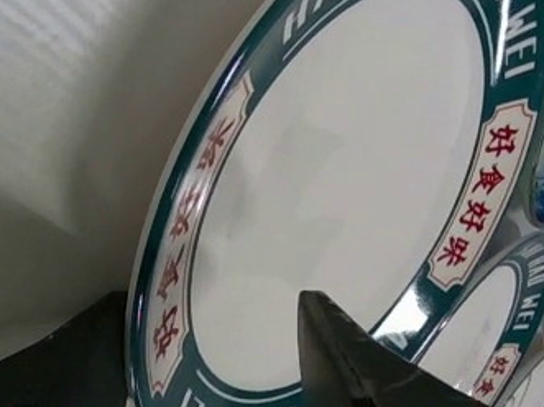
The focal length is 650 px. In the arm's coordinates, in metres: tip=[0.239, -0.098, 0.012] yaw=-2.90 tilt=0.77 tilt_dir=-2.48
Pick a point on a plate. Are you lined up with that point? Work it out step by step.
Plate: pixel (350, 150)
Where the gripper would land if lowered straight down: (191, 279)
Gap right in the image ≈ 0.064 m
Gap up in the image ≈ 0.011 m
Image right, in the arm's axes = (cos(yaw), sin(yaw)) = (cos(-2.90), sin(-2.90)) = (-0.971, -0.239)
Image up, in the arm's axes = (-sin(yaw), cos(yaw)) = (0.239, -0.971)
Move = gap right × image right + gap up × image up = 0.064 × (-0.971, -0.239) + 0.011 × (0.239, -0.971) = (-0.060, -0.026) m
New position = tip + move = (0.239, -0.098) + (-0.060, -0.026) = (0.179, -0.124) m
Distance to move = √((-0.060)² + (-0.026)²) = 0.065 m
Lined up (within 0.02 m)? 0.065 ≥ 0.02, so no
